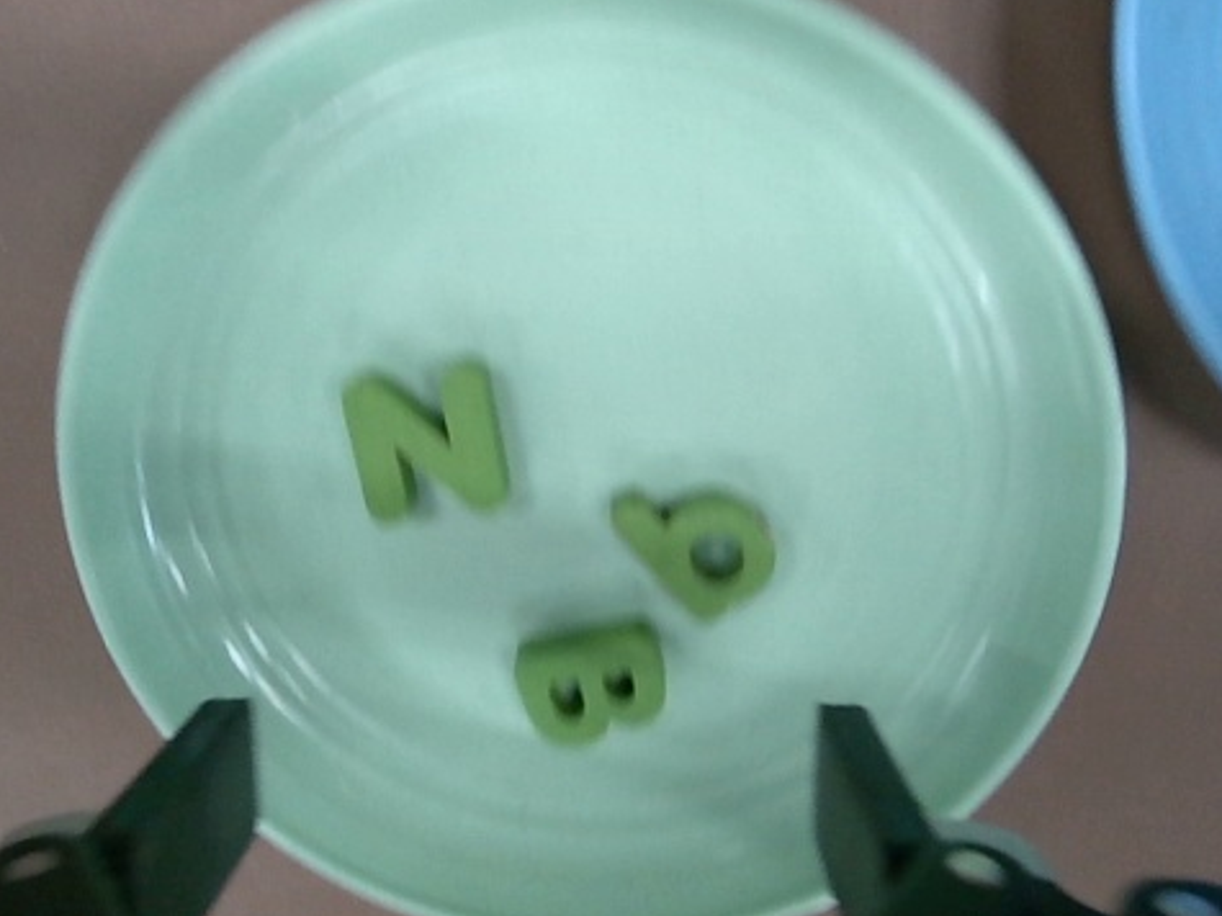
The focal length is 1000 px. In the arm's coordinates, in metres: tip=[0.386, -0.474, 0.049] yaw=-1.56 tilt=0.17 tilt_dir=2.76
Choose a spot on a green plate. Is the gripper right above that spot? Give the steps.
Green plate: at (284, 145)
Spot straight below the gripper: (565, 612)
Gap right in the image ≈ -0.048 m
Gap up in the image ≈ 0.100 m
Image right, in the arm's axes = (cos(yaw), sin(yaw)) = (cos(-1.56), sin(-1.56)) = (0.011, -1.000)
Image up, in the arm's axes = (-sin(yaw), cos(yaw)) = (1.000, 0.011)
Move = gap right × image right + gap up × image up = -0.048 × (0.011, -1.000) + 0.100 × (1.000, 0.011) = (0.099, 0.049) m
New position = tip + move = (0.386, -0.474) + (0.099, 0.049) = (0.485, -0.425) m
Length of the move = √(0.099² + 0.049²) = 0.110 m
Lined up (within 0.02 m)? 0.110 ≥ 0.02, so no
